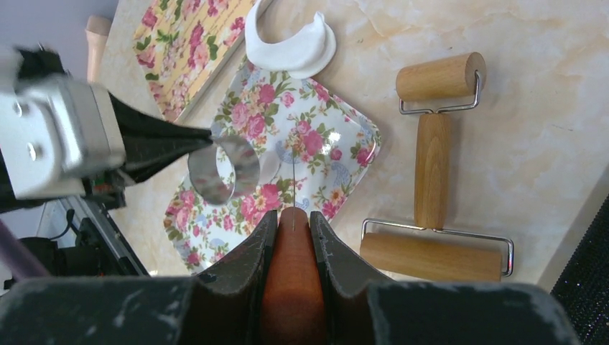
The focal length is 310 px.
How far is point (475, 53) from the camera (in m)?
0.216
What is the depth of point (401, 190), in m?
0.280
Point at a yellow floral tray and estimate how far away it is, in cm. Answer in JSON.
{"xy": [187, 39], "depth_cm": 46.4}
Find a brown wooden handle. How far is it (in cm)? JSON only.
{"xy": [432, 165], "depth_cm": 23.8}
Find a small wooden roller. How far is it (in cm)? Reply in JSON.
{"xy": [451, 77], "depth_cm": 21.9}
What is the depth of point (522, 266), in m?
0.227
